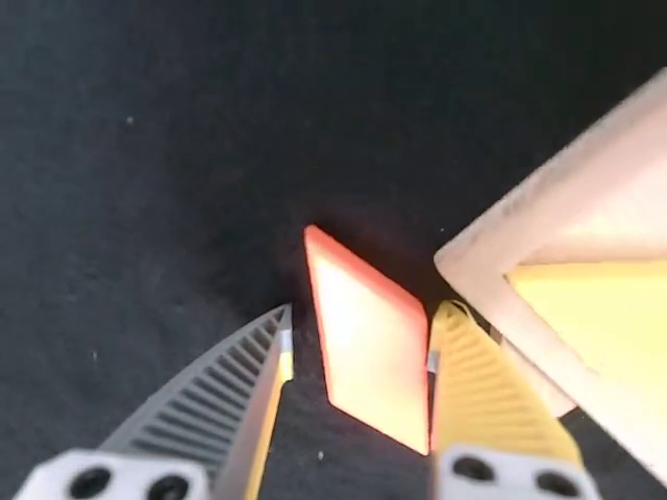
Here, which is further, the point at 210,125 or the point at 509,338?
the point at 509,338

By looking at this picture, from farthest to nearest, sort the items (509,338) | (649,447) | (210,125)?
(649,447)
(509,338)
(210,125)

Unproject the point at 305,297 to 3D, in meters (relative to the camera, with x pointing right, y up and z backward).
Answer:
(-0.004, -0.013, -0.112)

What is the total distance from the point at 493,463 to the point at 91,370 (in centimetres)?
9.3

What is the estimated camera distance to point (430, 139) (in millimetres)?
94

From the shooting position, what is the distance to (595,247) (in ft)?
0.33

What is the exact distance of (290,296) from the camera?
0.367ft

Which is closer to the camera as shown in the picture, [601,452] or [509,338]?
[509,338]

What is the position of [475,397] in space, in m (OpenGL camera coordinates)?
(0.029, -0.029, -0.091)

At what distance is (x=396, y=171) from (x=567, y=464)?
2.32 inches

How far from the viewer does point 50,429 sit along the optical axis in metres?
0.12

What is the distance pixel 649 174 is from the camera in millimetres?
93

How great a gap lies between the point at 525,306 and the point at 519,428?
0.03 m

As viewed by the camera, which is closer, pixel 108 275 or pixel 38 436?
pixel 108 275

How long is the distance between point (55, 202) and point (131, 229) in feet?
0.05

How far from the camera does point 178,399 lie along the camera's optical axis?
90 millimetres

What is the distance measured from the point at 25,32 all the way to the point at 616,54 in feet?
0.35

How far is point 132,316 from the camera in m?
0.11

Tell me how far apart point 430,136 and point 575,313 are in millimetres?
52

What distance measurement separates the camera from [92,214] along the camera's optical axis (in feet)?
0.32

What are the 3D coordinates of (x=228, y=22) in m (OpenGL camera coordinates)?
(-0.017, 0.039, -0.084)

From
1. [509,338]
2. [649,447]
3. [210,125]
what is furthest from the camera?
[649,447]

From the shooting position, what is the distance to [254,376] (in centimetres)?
9.7
